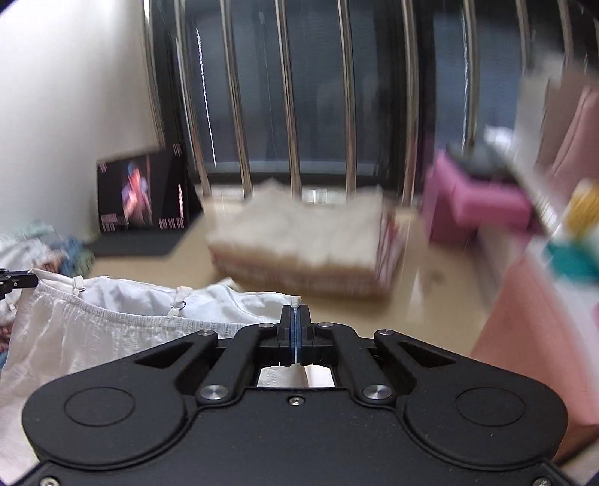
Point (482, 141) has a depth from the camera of 44 cm.
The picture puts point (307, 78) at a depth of 54 cm.
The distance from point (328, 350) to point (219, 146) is 72 cm.
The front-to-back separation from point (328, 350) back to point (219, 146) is 62 cm.
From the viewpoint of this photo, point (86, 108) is 53 cm away.
